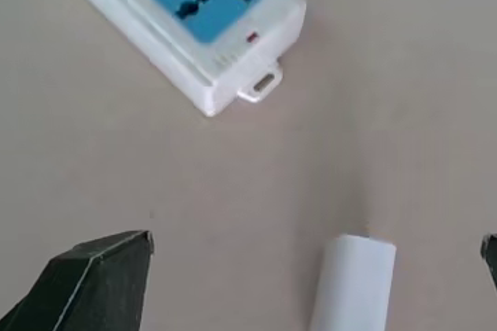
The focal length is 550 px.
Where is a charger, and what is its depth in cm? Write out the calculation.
Pixel: (354, 294)
Edge pixels: (312, 315), (385, 326)
Size in pixels = sqrt((385 - 312)^2 + (326 - 315)^2) = 74 px
Actual size: about 3.0 cm
Distance = focal length * actual size / size in pixels = 550 * 3.0 / 74 = 22.3 cm
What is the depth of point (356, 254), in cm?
21.9
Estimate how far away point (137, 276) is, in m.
0.098
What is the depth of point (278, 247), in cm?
23.8
